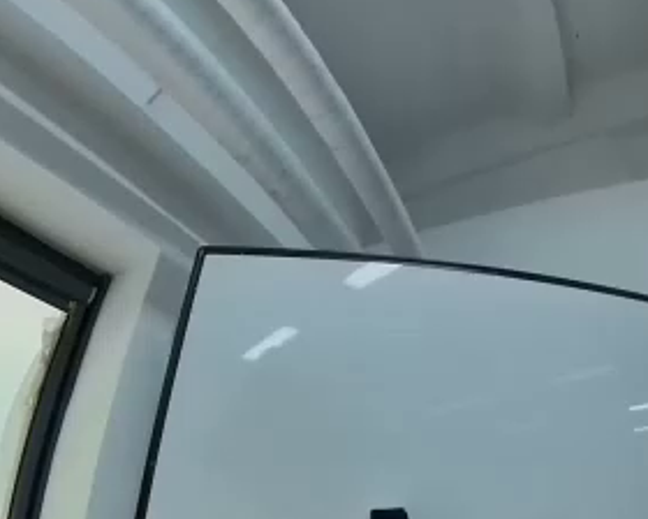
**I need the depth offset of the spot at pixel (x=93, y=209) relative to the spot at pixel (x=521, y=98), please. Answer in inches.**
-49.5

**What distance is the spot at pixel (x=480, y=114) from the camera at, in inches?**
84.4

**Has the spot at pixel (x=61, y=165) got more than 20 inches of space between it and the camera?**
Yes.

